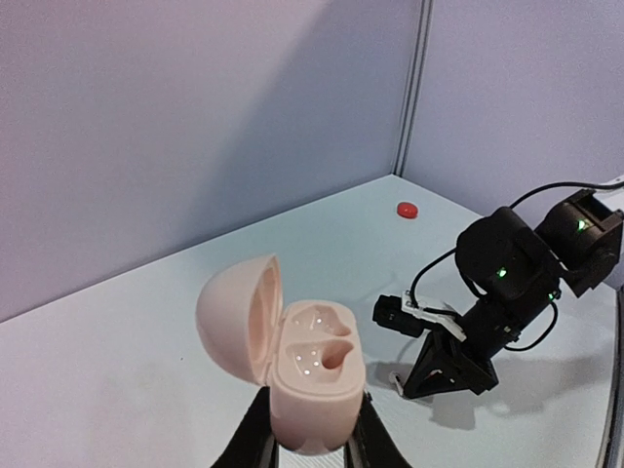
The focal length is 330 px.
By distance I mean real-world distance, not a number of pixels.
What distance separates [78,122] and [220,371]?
36.0 cm

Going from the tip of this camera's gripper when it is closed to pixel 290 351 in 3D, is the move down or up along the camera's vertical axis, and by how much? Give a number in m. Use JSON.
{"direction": "up", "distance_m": 0.025}

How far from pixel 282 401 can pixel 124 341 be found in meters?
0.405

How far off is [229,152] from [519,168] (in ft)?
2.233

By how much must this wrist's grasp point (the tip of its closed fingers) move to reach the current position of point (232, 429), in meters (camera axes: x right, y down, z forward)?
(-0.081, 0.158, 0.206)

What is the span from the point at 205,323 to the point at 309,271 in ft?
1.549

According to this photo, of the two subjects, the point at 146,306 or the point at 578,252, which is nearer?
the point at 578,252

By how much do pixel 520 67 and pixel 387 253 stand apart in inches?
22.08

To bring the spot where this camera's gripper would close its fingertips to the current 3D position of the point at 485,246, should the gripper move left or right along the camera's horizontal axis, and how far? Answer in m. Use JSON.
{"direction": "right", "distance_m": 0.150}

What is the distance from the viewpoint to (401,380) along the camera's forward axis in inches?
14.49

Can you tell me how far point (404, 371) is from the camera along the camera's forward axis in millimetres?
379

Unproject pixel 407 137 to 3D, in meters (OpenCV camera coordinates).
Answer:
(0.284, -0.264, 0.915)

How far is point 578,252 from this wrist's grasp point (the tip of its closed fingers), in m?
0.279

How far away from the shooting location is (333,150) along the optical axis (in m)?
0.727

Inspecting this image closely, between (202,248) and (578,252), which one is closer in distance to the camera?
(578,252)

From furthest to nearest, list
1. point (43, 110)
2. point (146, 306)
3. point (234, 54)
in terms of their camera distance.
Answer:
point (234, 54) → point (146, 306) → point (43, 110)

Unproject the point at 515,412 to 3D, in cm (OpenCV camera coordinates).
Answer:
(25.9, 23.2, 31.9)

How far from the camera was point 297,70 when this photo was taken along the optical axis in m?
0.557

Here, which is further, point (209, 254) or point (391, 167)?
point (391, 167)

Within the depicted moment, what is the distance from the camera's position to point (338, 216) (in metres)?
0.693

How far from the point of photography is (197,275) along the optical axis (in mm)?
498

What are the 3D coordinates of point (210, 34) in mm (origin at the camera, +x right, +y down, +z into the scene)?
(-144, -282, 412)

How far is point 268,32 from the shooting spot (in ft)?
1.563

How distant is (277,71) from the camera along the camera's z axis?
0.527 meters

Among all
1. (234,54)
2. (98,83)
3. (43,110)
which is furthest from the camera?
(234,54)

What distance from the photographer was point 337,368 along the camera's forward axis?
0.072m

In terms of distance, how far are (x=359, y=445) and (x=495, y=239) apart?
240 millimetres
